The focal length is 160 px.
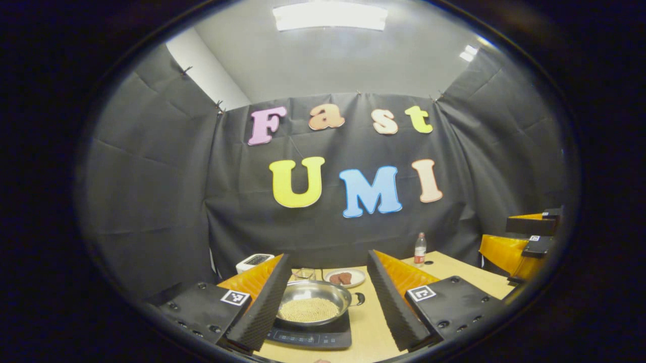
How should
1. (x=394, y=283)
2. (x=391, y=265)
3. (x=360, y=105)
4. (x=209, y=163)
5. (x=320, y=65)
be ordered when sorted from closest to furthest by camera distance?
(x=394, y=283), (x=391, y=265), (x=209, y=163), (x=360, y=105), (x=320, y=65)

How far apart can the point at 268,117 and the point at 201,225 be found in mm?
1021

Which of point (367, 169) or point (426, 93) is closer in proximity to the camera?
point (367, 169)

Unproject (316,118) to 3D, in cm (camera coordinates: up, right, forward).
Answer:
(54.1, -4.5, 108.6)

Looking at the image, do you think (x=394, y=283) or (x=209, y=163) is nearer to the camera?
(x=394, y=283)

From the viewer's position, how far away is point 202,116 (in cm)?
91.2

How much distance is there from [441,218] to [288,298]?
101.9 cm

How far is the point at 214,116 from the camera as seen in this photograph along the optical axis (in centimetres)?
107.6

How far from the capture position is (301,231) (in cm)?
90.2

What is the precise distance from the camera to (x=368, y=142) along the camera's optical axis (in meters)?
1.011

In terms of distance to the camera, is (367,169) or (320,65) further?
(320,65)

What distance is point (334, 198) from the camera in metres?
0.936

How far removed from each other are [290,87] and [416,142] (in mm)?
2297

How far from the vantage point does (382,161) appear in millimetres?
972

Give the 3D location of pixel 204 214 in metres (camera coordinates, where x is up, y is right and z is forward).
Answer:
(-0.221, -0.776, 0.831)

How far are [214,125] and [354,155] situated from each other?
1186mm

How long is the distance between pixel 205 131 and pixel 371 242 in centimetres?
147.7

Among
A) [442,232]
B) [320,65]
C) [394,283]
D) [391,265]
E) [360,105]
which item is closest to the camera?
[394,283]

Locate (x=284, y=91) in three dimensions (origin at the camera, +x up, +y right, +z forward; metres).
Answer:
(1.820, -0.665, 2.307)

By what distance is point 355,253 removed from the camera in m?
0.861

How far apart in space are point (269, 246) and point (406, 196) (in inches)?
36.01

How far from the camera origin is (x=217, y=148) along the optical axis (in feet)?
3.325

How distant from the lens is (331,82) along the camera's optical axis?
6.969ft
